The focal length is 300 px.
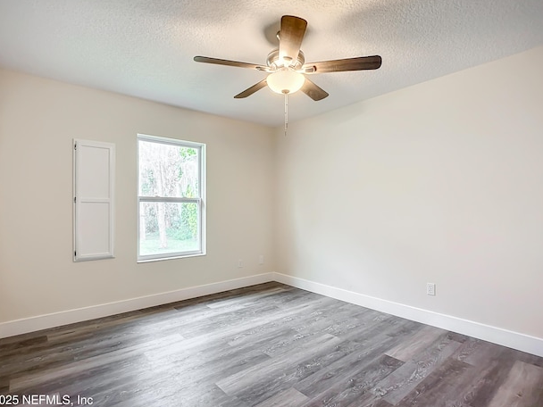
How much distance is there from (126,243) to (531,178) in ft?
13.2

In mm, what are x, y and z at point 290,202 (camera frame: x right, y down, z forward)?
(298, -20, 4672)

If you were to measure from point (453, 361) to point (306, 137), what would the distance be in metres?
3.15

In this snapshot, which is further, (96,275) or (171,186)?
(171,186)

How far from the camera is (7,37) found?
226cm

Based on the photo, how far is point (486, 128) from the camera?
274 centimetres

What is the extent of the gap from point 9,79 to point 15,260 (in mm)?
1703

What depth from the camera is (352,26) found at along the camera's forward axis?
216 cm

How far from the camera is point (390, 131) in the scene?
3436 mm

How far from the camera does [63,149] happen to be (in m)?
3.07

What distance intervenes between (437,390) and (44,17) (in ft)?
12.0

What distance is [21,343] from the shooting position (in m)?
2.64

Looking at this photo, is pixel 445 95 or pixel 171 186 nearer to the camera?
pixel 445 95

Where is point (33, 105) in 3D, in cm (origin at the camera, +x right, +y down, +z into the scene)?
(-233, -96, 291)

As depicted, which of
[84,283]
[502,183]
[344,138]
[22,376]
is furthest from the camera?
[344,138]

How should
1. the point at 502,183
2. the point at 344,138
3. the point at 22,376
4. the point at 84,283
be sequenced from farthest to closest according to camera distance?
1. the point at 344,138
2. the point at 84,283
3. the point at 502,183
4. the point at 22,376

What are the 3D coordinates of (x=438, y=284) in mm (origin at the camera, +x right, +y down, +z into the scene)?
(1692, 822, 3059)

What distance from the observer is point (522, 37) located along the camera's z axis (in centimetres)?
229

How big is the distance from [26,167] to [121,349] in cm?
196

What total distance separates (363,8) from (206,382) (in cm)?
273

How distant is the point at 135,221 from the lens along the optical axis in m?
3.55

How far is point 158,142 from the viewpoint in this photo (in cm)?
383

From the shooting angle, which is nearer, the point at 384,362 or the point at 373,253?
the point at 384,362
